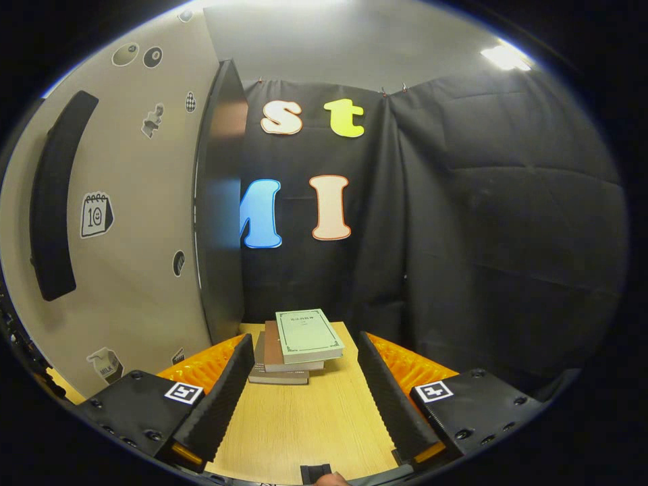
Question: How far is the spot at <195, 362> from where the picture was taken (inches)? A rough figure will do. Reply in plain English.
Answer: The depth of the spot at <195, 362> is 3 inches.

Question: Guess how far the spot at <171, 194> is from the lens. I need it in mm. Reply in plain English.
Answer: Seen from the camera, the spot at <171, 194> lies at a depth of 243 millimeters.

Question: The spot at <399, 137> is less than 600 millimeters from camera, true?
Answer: No.

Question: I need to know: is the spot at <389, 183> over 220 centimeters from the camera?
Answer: No.

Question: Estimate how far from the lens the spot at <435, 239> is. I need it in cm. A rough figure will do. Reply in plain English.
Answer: Measured from the camera, the spot at <435, 239> is 74 centimeters away.

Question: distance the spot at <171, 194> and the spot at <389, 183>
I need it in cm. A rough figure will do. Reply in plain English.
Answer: The spot at <171, 194> and the spot at <389, 183> sit about 85 centimeters from each other.

